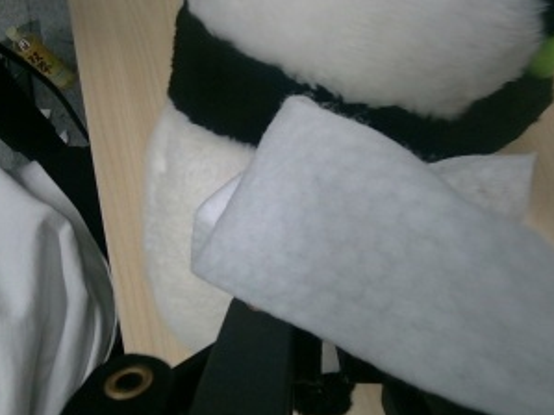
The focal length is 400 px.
* **point [288, 262] observed depth (meters):** 0.071
* **Euclidean point [308, 213]–the white fabric label strip at pixel [432, 291] (meters):** 0.024
* **point [345, 162] distance to camera (meters):** 0.071
* **depth at the white fabric label strip at pixel [432, 291] (meters):** 0.062
* **point [354, 165] distance from lens (meters):** 0.070
* **camera range to point [112, 321] (meters):** 0.338
